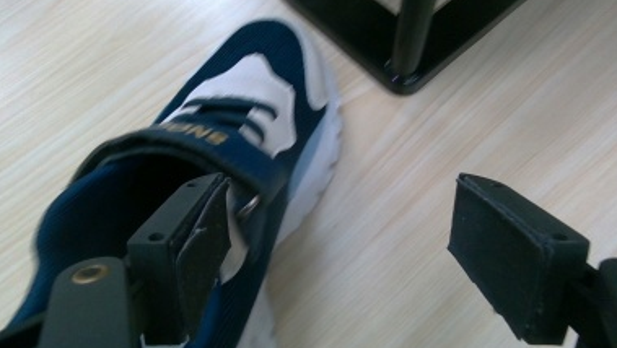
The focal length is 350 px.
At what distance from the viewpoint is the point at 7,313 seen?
7.56 inches

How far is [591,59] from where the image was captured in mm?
215

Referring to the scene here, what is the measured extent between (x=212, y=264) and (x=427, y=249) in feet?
0.442

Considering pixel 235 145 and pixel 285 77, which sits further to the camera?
pixel 285 77

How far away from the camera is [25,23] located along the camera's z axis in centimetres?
26.4

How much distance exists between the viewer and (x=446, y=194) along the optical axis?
19.5cm

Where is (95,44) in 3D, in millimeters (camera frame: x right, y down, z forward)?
(-155, -94, 252)

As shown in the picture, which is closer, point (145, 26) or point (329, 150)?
point (329, 150)

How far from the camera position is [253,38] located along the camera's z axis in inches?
7.79

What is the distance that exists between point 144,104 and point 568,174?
0.258 m

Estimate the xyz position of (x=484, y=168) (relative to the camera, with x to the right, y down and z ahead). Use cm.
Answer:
(9.9, -0.3, 19.8)

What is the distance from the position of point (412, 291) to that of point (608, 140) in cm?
14.0

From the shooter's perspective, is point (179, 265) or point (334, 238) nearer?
point (179, 265)

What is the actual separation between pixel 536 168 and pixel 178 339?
201 millimetres

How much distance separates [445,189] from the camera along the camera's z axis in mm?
196

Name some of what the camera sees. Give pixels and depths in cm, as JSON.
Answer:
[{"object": "navy sneaker", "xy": [212, 150], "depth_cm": 10.8}]

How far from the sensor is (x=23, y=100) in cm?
24.0

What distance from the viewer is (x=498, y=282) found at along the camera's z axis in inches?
3.16
